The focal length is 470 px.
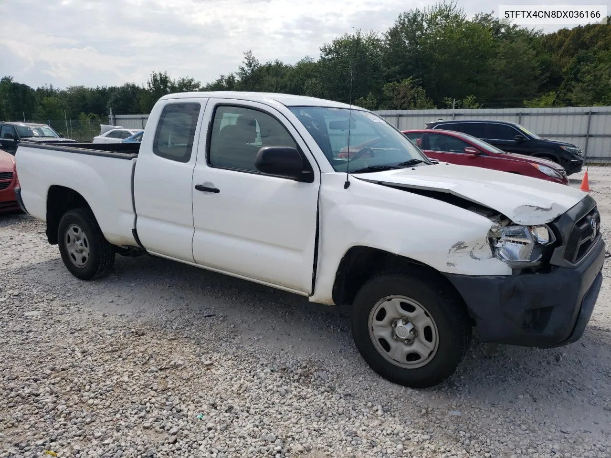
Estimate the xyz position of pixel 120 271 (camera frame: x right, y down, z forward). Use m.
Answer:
(-2.14, 0.49, 5.49)

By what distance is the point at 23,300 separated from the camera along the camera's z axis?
15.1 feet

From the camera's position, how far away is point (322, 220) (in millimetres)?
3258

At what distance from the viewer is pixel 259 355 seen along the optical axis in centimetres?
358

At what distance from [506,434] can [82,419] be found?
2472 mm

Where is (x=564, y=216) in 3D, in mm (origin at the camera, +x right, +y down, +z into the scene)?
(1538, -75, 2812)

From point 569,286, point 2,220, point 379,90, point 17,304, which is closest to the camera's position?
point 569,286

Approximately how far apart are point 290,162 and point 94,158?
8.12 ft

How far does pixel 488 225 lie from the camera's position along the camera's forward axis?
267 cm

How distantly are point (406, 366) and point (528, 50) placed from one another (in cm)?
5047

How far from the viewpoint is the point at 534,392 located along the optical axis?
3.11 metres

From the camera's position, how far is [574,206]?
300 cm

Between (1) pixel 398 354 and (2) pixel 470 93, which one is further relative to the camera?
(2) pixel 470 93

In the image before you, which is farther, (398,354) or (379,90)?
(379,90)

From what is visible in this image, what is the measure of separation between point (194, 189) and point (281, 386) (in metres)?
1.75

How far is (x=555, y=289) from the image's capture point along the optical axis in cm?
265

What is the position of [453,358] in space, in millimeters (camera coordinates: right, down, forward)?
(902, 786, 2883)

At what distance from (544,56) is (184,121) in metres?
51.8

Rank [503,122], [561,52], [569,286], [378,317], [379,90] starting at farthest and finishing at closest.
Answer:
[561,52] → [379,90] → [503,122] → [378,317] → [569,286]

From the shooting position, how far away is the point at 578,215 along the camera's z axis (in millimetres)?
2922

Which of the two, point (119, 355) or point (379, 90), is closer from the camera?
point (119, 355)

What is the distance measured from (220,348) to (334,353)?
887 millimetres

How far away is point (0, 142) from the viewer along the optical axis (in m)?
16.3
